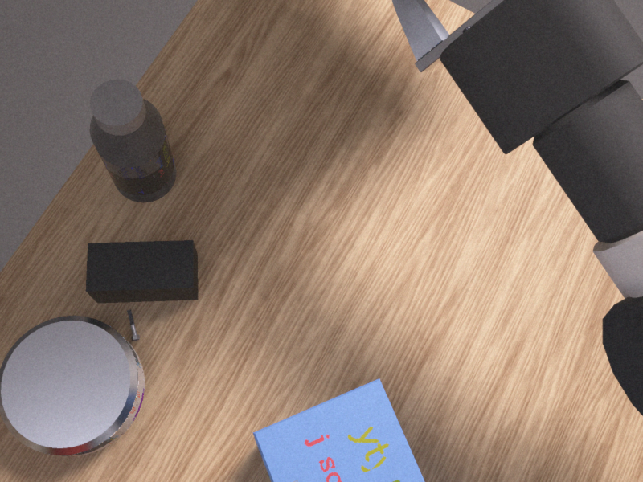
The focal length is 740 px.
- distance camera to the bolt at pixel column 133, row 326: 49.5 centimetres
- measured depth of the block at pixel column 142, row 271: 47.4 centimetres
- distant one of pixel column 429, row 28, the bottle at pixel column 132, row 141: The bottle at pixel column 132, row 141
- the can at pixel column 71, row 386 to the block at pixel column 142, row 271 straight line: 8.2 centimetres
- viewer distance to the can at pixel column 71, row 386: 45.0 centimetres
